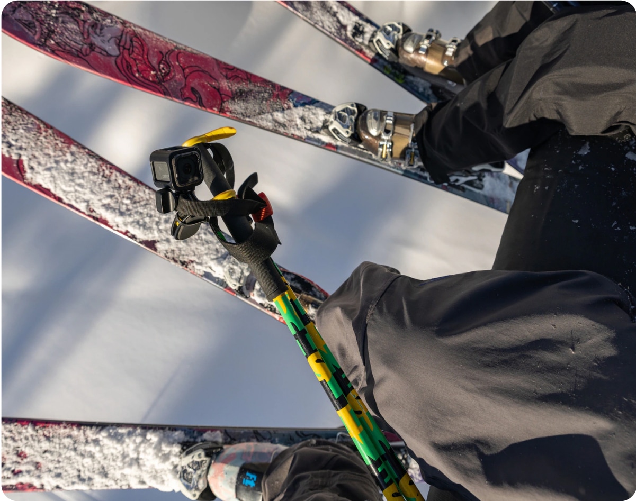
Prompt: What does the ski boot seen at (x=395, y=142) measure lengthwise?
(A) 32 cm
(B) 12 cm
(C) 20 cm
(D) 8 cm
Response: A

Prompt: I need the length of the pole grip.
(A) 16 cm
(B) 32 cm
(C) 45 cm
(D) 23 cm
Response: D

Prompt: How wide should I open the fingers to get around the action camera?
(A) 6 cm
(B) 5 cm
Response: A

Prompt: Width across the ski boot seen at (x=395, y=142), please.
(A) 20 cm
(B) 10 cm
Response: B

